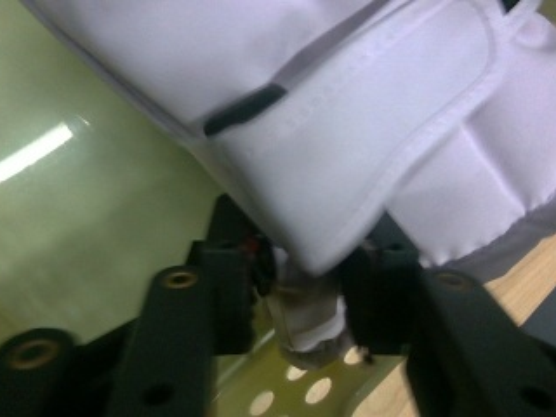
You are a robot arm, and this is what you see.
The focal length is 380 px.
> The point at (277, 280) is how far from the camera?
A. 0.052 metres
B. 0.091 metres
B.
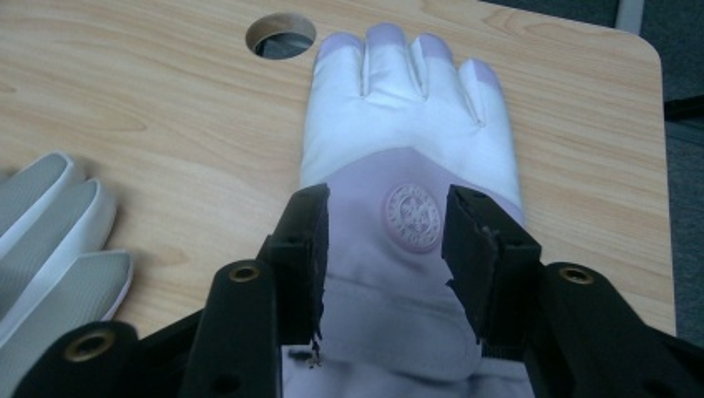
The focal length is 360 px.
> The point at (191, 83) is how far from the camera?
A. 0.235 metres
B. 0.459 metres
A.
